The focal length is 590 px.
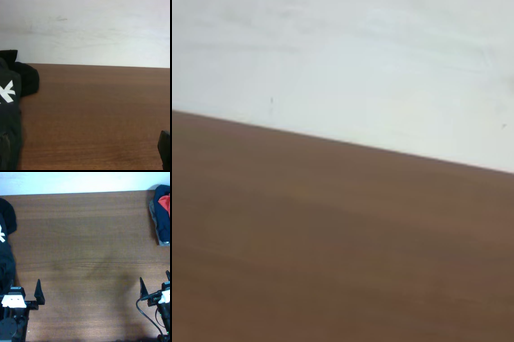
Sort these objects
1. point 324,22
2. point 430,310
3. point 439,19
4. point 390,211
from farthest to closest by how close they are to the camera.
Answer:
point 324,22 > point 439,19 > point 390,211 > point 430,310

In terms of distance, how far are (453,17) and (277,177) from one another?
232 millimetres

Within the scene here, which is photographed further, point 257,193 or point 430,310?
point 257,193

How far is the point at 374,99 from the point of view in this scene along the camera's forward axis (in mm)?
648

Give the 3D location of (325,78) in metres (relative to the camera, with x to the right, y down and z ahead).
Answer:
(-0.015, -0.099, 0.662)

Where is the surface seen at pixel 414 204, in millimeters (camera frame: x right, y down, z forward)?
(67, 31, 544)

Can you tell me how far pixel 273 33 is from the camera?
667 millimetres

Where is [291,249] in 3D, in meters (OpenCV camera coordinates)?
(-0.038, 0.062, 0.474)

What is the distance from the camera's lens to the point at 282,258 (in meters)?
0.46

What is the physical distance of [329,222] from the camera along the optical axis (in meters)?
0.51

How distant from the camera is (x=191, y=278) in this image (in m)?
0.44

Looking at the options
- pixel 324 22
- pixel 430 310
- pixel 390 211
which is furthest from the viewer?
pixel 324 22

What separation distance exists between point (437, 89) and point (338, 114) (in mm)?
120

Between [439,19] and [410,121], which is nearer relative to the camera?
[439,19]

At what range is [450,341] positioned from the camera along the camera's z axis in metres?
0.37

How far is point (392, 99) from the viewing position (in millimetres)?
640

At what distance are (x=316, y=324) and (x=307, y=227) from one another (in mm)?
128

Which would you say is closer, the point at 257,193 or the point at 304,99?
the point at 257,193

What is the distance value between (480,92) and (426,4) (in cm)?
10.2

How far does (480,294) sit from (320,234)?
0.15 m

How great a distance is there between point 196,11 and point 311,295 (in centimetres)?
40.1

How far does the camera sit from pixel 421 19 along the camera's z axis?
1.946 ft

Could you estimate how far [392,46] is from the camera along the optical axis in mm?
617
